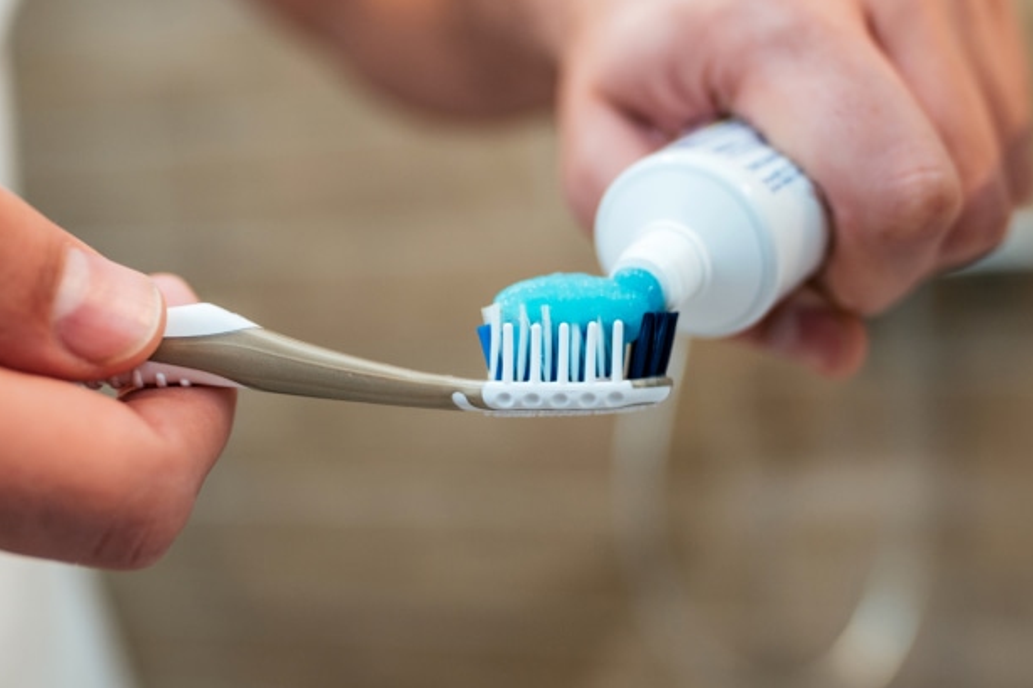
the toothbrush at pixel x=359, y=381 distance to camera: 196 mm
